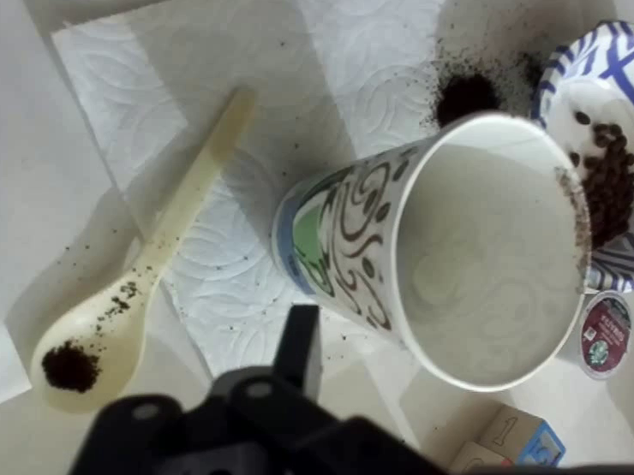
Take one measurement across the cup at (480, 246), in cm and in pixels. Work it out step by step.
Physical size ~ 9.6 cm
Endpoints: (348, 166), (579, 307)
Size in pixels = sqrt((579 - 348)**2 + (307 - 166)**2) = 271 px
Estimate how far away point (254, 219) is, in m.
0.27
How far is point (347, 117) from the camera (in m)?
0.29
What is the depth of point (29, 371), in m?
0.23
